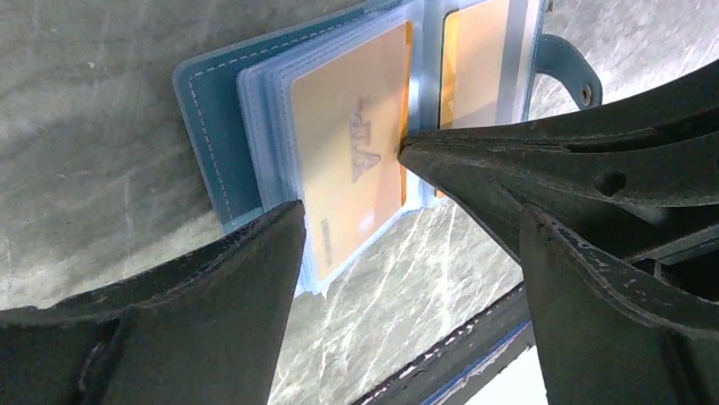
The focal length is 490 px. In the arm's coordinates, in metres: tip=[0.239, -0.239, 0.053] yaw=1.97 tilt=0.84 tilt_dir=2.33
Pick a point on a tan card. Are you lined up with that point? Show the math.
Tan card: at (349, 96)
Going straight down, the gripper lands at: (350, 171)
Error right in the image ≈ 0.002 m
Error up in the image ≈ 0.028 m
Image right, in the arm's axes = (cos(yaw), sin(yaw)) = (cos(1.97), sin(1.97)) = (-0.389, 0.921)
Image up, in the arm's axes = (-sin(yaw), cos(yaw)) = (-0.921, -0.389)
Move = error right × image right + error up × image up = 0.002 × (-0.389, 0.921) + 0.028 × (-0.921, -0.389) = (-0.027, -0.009) m
Target = tip + move = (0.239, -0.239) + (-0.027, -0.009) = (0.212, -0.248) m
Distance to move = √((-0.027)² + (-0.009)²) = 0.028 m
Lined up (within 0.02 m)? 0.028 ≥ 0.02, so no
